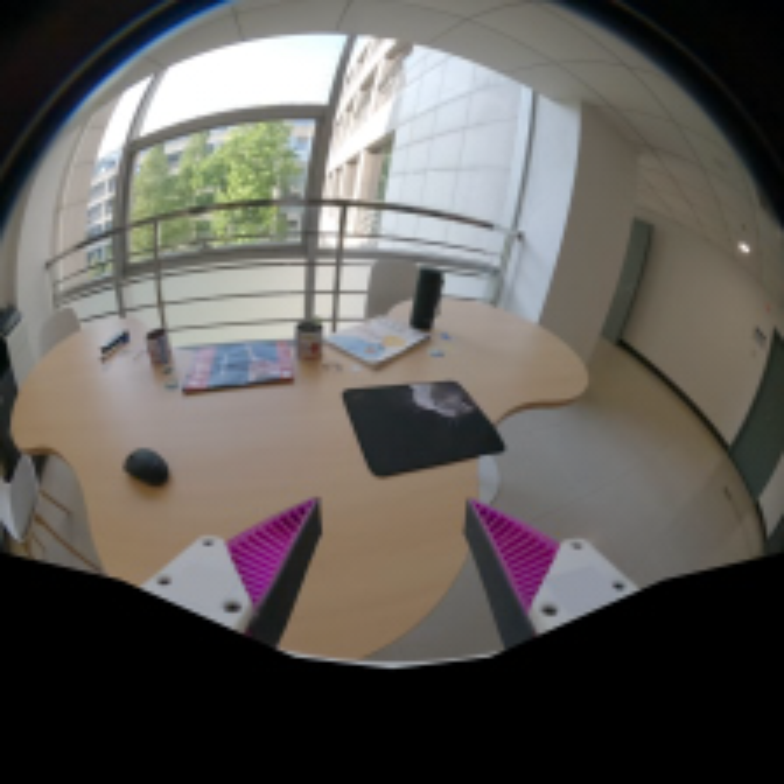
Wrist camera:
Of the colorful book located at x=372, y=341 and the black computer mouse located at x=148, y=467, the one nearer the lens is the black computer mouse.
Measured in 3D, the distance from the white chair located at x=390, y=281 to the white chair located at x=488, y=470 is 116.2 centimetres.
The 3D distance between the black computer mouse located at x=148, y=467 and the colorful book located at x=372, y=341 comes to 67.0 centimetres.
